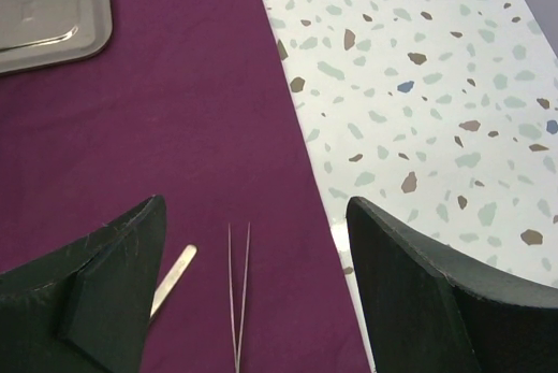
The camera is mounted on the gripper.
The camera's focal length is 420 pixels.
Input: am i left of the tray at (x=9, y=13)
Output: no
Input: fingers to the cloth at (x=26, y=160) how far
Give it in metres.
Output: 0.329 m
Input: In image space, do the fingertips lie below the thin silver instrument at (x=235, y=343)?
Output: no
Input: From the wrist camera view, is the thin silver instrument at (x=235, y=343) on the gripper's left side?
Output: yes
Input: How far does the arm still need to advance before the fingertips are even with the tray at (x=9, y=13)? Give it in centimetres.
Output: 33.3 cm
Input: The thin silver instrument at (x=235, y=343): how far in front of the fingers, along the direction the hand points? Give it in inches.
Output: 0.7 in
